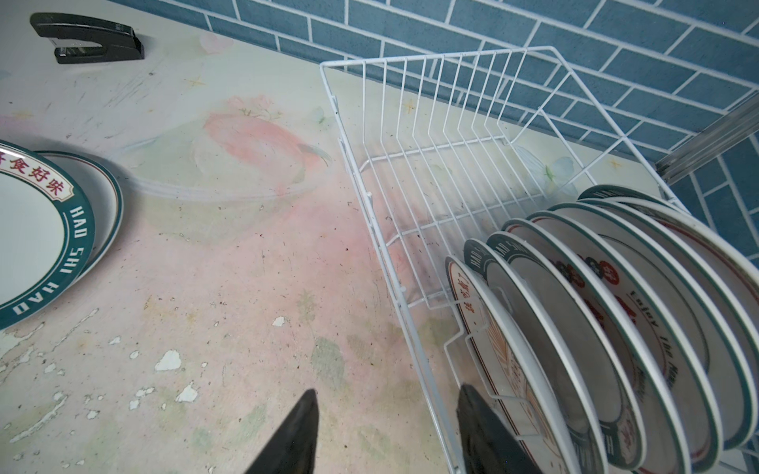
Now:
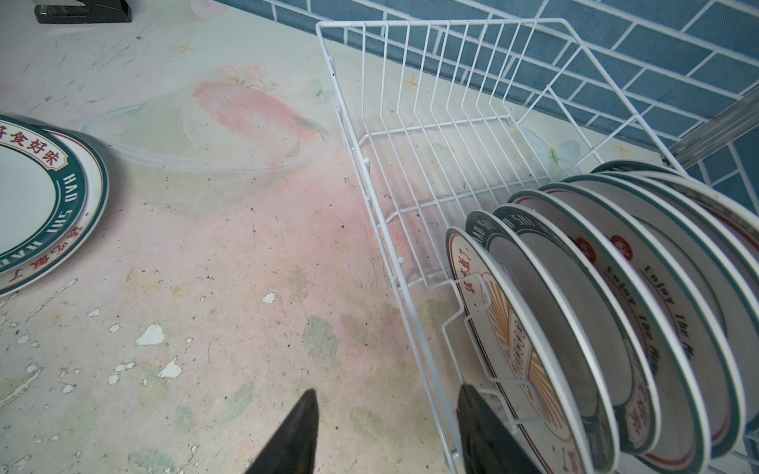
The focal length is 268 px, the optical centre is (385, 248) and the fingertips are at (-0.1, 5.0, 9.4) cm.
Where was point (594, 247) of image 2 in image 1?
[579, 273]
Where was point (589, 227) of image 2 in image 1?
[571, 256]
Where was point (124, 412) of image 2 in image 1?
[145, 436]
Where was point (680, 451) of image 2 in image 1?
[667, 466]
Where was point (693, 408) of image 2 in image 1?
[672, 428]
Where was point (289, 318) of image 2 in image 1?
[298, 341]
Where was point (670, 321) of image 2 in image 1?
[654, 345]
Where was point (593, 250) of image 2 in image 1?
[580, 276]
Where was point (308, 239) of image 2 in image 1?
[314, 263]
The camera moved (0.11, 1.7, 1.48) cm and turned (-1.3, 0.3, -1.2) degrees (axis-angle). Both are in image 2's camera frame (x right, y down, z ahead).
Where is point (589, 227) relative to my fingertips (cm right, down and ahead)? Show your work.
In image 1: (571, 256)
Lens distortion: small
Without the rotation = (571, 256) rotated by (1.3, -0.3, 1.2) degrees = (569, 254)
Parallax in y = 254 - 227 = 27 px
Pixels from centre = 254 - 248 = 6 px
Depth = (focal length × move down - pixels from centre × move ahead) / parallax = (268 × 1.7 - 6 × 1.48) / 27 = (455.6 - 8.88) / 27 = 446.72 / 27 = 16.5 cm
Right of the camera = (x - centre x) × depth / focal length = (589 - 385) × 16.5 / 268 = 12.6 cm
Down from the camera = (y - centre y) × depth / focal length = (227 - 248) × 16.5 / 268 = -1.3 cm
From the fingertips = (right, down, depth) - fingertips = (12.6, -1.3, 16.5) - (-0.1, 5.0, 9.4) = (12.7, -6.3, 7.1) cm
Would closing now pinch that exact spot? no
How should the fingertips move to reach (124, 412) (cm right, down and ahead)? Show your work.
In image 1: (145, 436)
Lens distortion: small
Without the rotation = (145, 436) rotated by (1.3, -0.3, 1.2) degrees = (142, 423)
Parallax in x = 142 - 124 = 18 px
Pixels from centre = 142 - 385 = -243 px
Depth = (focal length × move right - pixels from centre × move ahead) / parallax = (268 × 0.11 - (-243) × 1.48) / 18 = (29.48 - (-359.64)) / 18 = 389.12 / 18 = 21.6 cm
Right of the camera ≈ -21.3 cm
Down from the camera ≈ 12.4 cm
From the fingertips = (right, down, depth) - fingertips = (-21.3, 12.4, 21.6) - (-0.1, 5.0, 9.4) = (-21.2, 7.4, 12.2) cm
Would closing now pinch that exact spot? no
